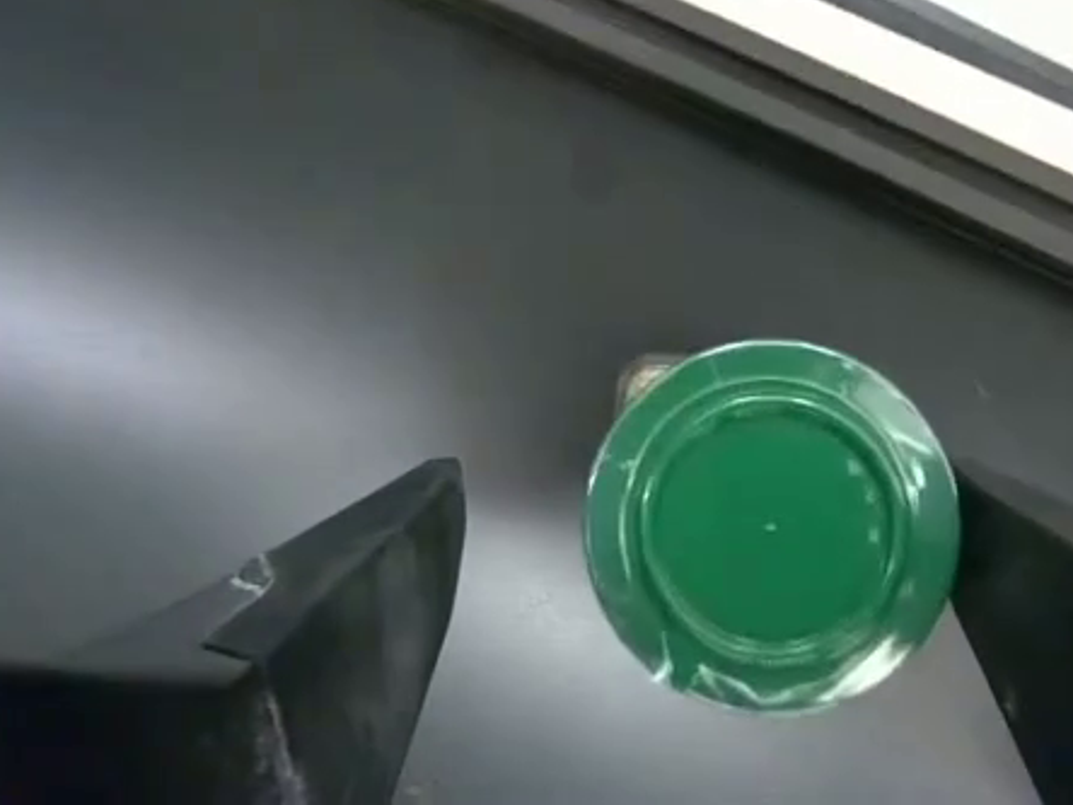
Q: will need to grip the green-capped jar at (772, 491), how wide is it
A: 45 millimeters
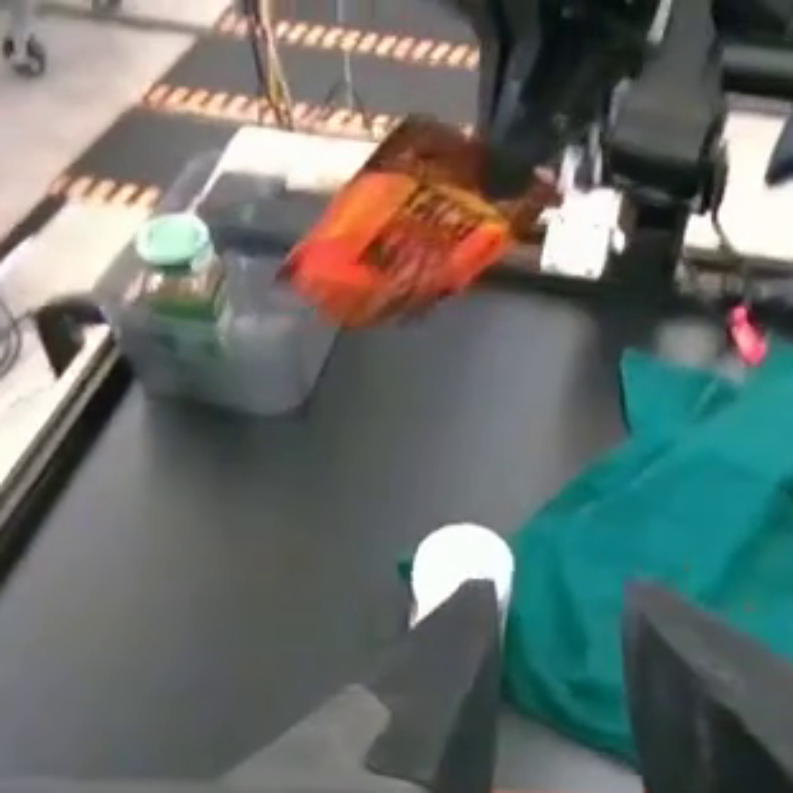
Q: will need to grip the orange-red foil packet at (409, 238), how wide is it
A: 85 millimeters
